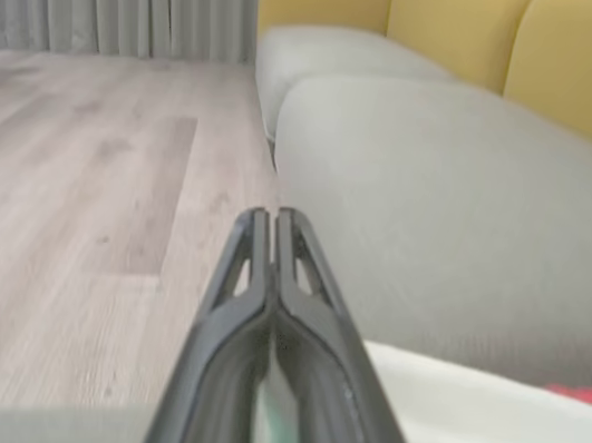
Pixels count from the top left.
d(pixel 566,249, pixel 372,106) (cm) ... 58.7
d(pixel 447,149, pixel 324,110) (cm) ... 34.2
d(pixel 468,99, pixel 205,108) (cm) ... 140.2
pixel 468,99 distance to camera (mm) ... 1218
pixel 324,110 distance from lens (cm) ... 111.9
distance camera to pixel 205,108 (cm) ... 235.8
